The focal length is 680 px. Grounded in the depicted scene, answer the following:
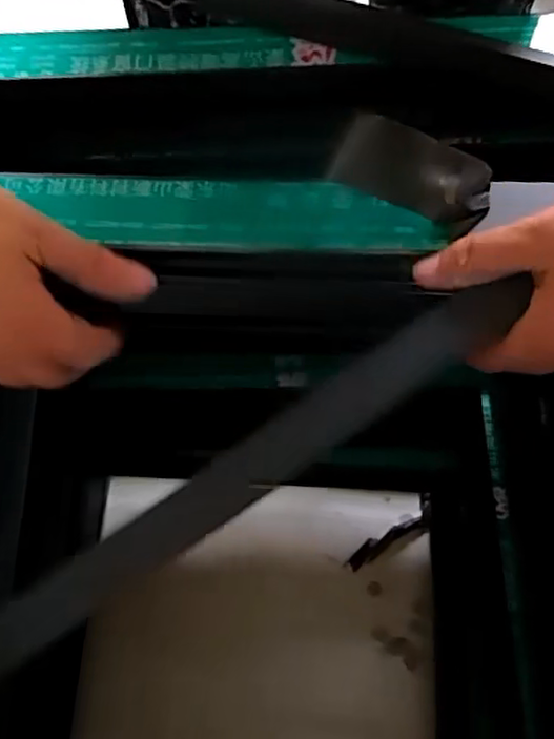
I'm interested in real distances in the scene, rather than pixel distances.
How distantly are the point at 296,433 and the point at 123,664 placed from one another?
702 mm

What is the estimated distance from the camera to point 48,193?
365 millimetres

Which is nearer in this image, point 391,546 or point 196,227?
point 196,227

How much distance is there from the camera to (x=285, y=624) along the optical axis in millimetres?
903

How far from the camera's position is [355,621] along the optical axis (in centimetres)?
89.1

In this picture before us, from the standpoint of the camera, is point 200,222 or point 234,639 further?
point 234,639

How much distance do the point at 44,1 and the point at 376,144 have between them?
1340 millimetres

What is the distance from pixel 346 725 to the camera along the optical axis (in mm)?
850

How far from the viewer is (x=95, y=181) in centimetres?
36.6

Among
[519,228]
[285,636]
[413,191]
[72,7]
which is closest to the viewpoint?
[519,228]

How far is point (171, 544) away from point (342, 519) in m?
0.66

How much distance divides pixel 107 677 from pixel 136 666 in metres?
0.04

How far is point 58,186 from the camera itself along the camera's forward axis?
0.37 metres

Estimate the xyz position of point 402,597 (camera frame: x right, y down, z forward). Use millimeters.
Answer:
(163, 296, 897)

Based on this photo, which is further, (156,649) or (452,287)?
(156,649)

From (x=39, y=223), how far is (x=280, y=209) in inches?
4.91

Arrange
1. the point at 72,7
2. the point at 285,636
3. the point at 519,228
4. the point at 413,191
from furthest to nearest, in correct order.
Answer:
1. the point at 72,7
2. the point at 285,636
3. the point at 413,191
4. the point at 519,228

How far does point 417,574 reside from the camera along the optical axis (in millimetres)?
908

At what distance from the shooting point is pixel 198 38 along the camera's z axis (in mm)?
488

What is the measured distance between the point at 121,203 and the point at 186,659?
70.7 centimetres

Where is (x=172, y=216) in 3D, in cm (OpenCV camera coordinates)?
(-5.6, -8.3, 36.1)

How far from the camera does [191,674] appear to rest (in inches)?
34.94

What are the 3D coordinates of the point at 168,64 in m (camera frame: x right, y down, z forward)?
(-0.079, -0.222, 0.482)
